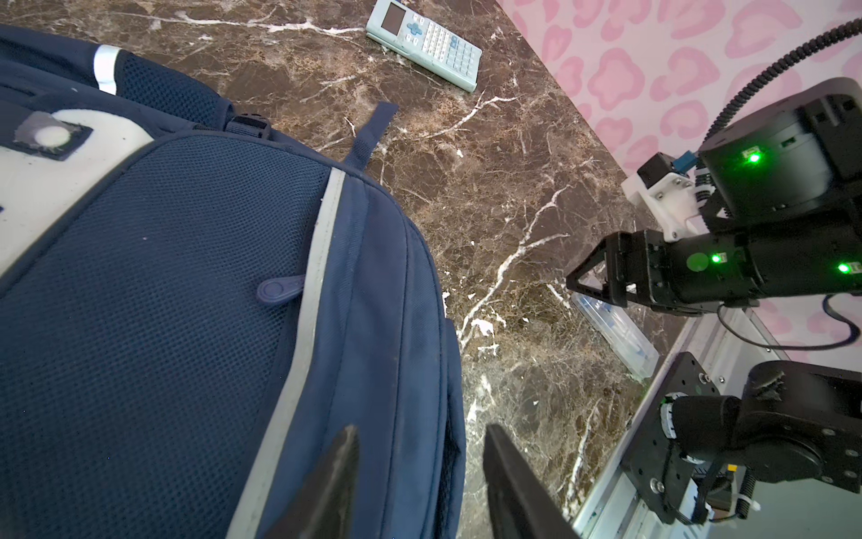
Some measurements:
The approach depth from the fingertips to the navy strap at (369, 135) is about 12.1 inches.
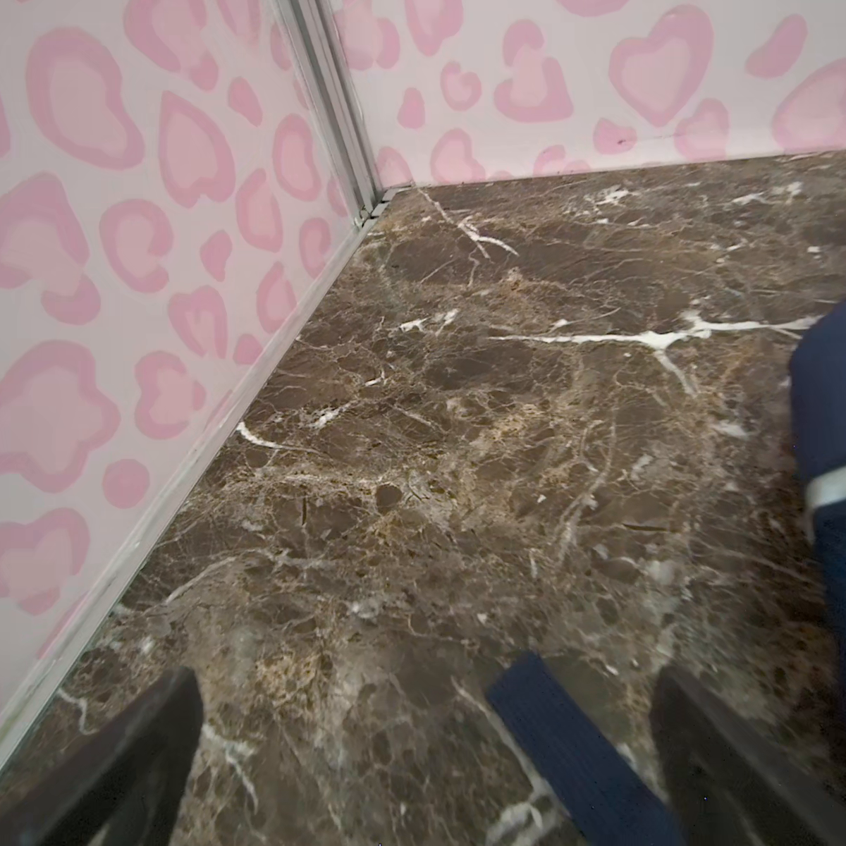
The approach depth from the fingertips to the blue strap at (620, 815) is about 0.8 inches.
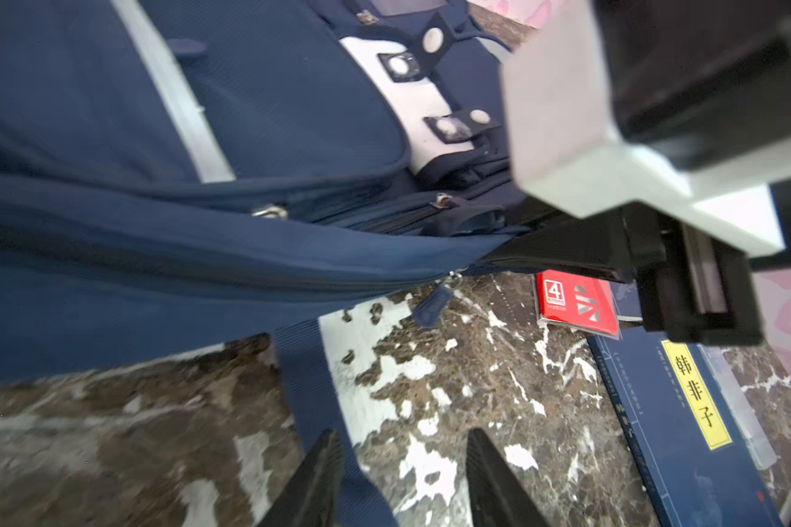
The approach depth from the fingertips to the dark-blue book at (714, 505) is about 3.1 inches.
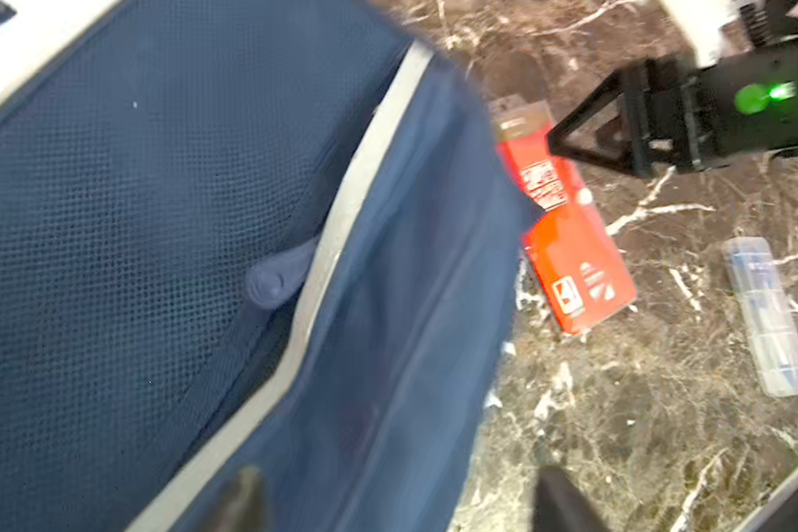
The approach depth from the fingertips to the red pack is about 11.4 inches.
